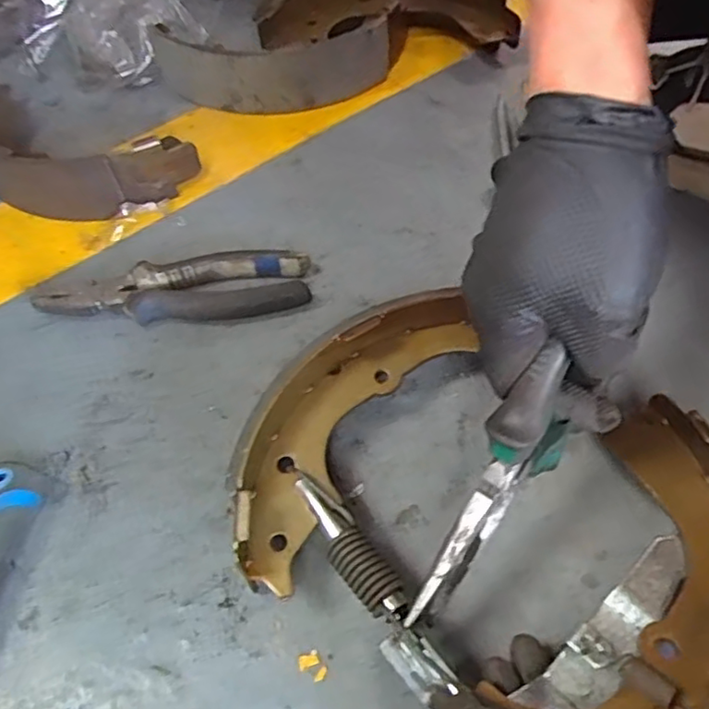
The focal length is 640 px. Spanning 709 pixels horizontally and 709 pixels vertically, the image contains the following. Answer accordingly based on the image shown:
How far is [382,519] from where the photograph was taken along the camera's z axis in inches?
13.99

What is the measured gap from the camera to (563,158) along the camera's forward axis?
0.734ft

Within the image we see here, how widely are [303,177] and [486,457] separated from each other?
28.0 centimetres

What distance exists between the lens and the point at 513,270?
9.34 inches

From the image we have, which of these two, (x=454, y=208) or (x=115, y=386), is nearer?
(x=115, y=386)

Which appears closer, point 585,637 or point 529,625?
point 585,637

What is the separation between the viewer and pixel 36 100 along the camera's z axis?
0.600 metres

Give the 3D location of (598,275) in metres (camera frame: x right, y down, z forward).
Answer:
(0.085, -0.028, 0.222)

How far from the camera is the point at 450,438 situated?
1.253 feet

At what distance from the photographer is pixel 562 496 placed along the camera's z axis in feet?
1.175

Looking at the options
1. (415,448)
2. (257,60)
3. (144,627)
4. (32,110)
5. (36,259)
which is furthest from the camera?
(32,110)

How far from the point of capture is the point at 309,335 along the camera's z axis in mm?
430

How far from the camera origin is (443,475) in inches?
14.50

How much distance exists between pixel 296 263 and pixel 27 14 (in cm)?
41.6

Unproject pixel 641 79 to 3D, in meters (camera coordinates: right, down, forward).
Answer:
(0.098, -0.094, 0.218)

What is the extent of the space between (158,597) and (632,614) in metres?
0.236

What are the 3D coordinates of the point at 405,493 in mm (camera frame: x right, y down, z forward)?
(29, 79, 363)

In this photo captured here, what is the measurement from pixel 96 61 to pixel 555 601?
604 millimetres

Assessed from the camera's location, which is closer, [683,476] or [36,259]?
[683,476]

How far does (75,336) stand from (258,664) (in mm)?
253

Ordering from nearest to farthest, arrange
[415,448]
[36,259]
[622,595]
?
[622,595] → [415,448] → [36,259]

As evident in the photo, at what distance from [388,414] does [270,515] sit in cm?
10.3

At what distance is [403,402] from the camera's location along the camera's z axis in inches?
15.69
